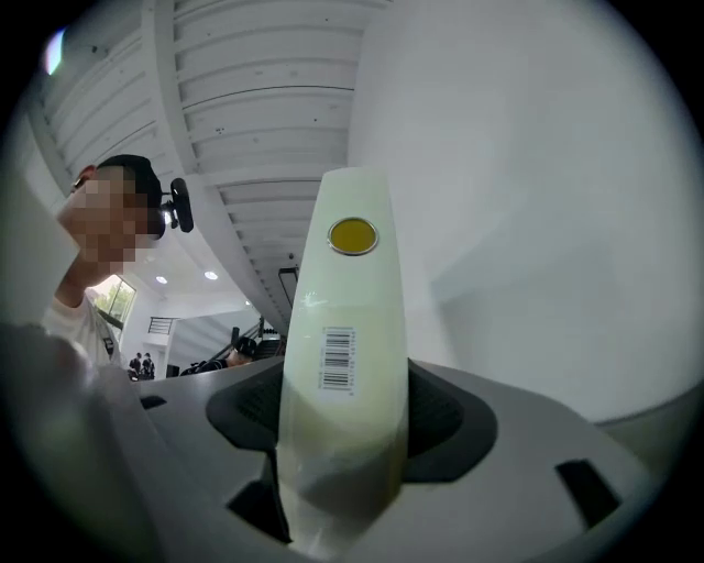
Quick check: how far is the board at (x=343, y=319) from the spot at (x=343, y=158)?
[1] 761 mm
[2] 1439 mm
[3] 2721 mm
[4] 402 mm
2
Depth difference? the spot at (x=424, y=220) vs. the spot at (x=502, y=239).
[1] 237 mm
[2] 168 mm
2
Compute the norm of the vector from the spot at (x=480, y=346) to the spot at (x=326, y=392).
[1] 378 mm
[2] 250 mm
2
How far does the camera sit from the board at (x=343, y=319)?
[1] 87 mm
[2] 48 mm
1
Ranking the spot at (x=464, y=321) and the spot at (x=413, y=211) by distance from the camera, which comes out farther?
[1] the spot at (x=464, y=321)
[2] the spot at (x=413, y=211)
2
